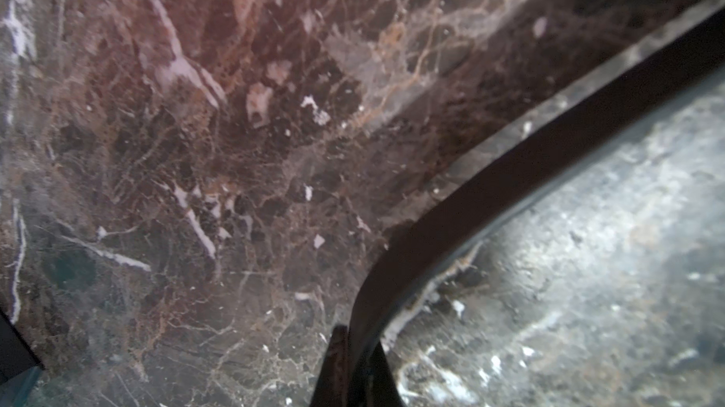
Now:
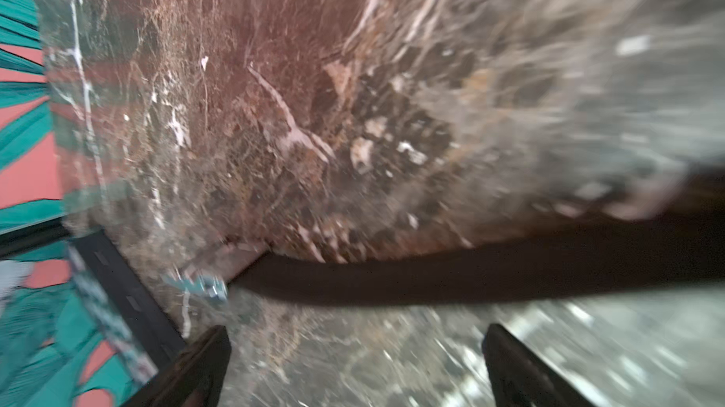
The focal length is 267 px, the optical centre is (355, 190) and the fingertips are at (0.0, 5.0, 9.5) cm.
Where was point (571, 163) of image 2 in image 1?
[469, 143]
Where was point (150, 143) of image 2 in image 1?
out of view
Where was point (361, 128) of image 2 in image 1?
[261, 71]
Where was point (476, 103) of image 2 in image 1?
[388, 61]
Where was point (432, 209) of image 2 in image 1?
[330, 181]
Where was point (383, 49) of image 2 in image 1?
out of view
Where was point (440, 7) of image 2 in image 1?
out of view
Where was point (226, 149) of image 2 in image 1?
[87, 71]
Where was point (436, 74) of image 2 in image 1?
[351, 19]
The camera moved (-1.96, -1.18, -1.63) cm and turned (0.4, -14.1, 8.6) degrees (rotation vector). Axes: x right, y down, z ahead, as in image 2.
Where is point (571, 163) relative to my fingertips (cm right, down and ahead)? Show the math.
In image 1: (469, 143)
Lens distortion: small
With the camera's turn undone = (469, 143) rotated by (-0.4, 14.1, -8.6) degrees = (547, 114)
Parallax in y = 114 - 163 = -49 px
Pixels from centre = 114 - 190 = -76 px
Depth = (focal length · move down - pixels from centre · move ahead) / parallax = (267 · (-1.18) - (-76) · (-1.63)) / (-49) = (-315.06 - 123.88) / (-49) = -438.94 / (-49) = 9.0 cm
Right of the camera = (x - centre x) · depth / focal length = (571 - 355) · 9.0 / 267 = 7.3 cm
Down from the camera = (y - centre y) · depth / focal length = (163 - 190) · 9.0 / 267 = -0.9 cm
Offset = (right, down, depth) - fingertips = (7.3, -0.9, 9.0) - (0.0, 5.0, 9.5) = (7.3, -5.9, -0.5) cm
Between the fingers? no
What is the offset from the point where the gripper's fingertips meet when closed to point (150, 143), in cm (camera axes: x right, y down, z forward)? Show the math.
In image 1: out of view, so can't triangulate
Depth by eye ≈ 24.4 cm
Right of the camera ≈ -18.7 cm
Down from the camera ≈ -4.1 cm
Offset = (right, down, depth) - fingertips = (-18.7, -4.1, 24.4) - (0.0, 5.0, 9.5) = (-18.7, -9.1, 14.9) cm
Between the fingers? no
